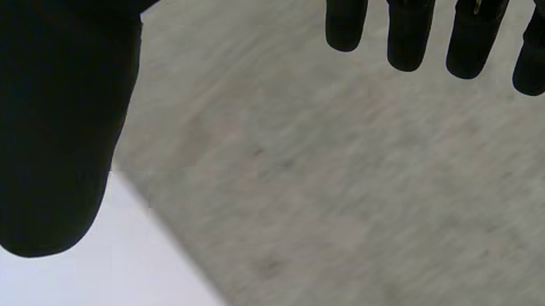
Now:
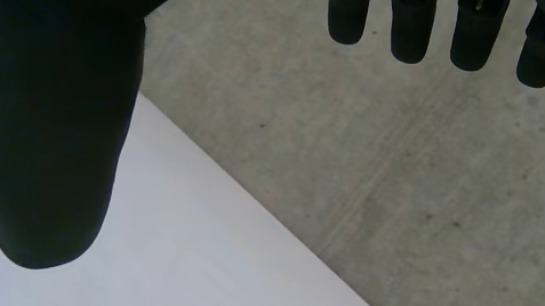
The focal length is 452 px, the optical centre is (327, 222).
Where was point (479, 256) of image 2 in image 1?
[306, 203]
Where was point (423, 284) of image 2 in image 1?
[240, 228]
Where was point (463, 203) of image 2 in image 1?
[299, 141]
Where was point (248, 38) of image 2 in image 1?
out of view
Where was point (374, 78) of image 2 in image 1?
out of view
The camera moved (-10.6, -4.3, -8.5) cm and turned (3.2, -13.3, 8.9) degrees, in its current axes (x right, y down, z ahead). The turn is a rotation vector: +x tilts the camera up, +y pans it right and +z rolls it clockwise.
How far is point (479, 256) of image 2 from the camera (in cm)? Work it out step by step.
Same point in image 1: (306, 203)
Lens distortion: small
With the camera's turn undone = (306, 203) rotated by (-3.2, 13.3, -8.9) degrees = (411, 223)
Parallax in x = 411 - 479 = -68 px
Pixels from centre = 411 - 327 = 84 px
Depth = (focal length × move right - pixels from centre × move ahead) / parallax = (452 × (-10.6) - 84 × (-8.5)) / (-68) = (-4791.2 - (-714)) / (-68) = -4077.2 / (-68) = 60.0 cm
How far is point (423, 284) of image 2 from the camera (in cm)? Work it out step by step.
Same point in image 1: (240, 228)
Lens distortion: small
With the camera's turn undone = (240, 228) rotated by (-3.2, 13.3, -8.9) degrees = (349, 258)
Parallax in x = 349 - 423 = -74 px
Pixels from centre = 349 - 327 = 22 px
Depth = (focal length × move right - pixels from centre × move ahead) / parallax = (452 × (-10.6) - 22 × (-8.5)) / (-74) = (-4791.2 - (-187)) / (-74) = -4604.2 / (-74) = 62.2 cm
